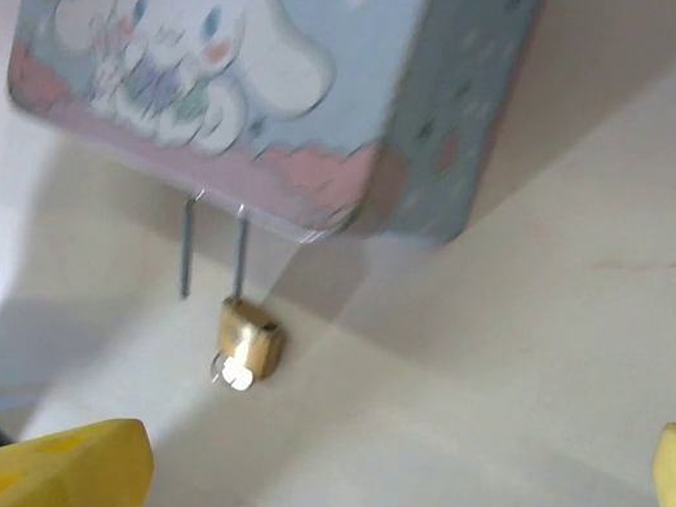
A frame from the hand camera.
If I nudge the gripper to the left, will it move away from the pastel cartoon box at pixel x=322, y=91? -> Nope
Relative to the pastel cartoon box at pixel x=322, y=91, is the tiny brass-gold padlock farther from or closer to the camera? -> farther
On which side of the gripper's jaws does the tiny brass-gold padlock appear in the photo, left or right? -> left
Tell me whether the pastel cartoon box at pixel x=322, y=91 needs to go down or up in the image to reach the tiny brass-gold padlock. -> down
